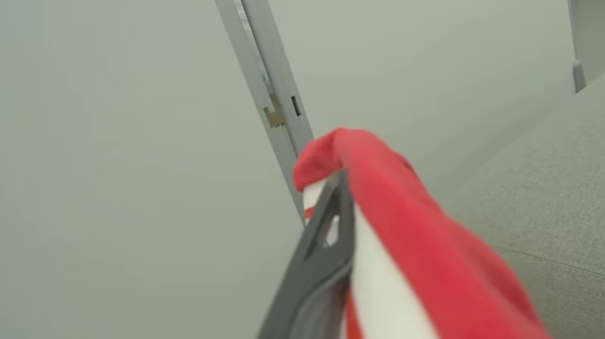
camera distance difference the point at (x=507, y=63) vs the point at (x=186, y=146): 41 centimeters.
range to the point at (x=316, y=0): 83 centimeters.
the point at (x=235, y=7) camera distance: 76 centimeters.
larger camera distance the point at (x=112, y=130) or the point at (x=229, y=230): The point at (x=229, y=230).
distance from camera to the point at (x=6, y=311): 62 centimeters.
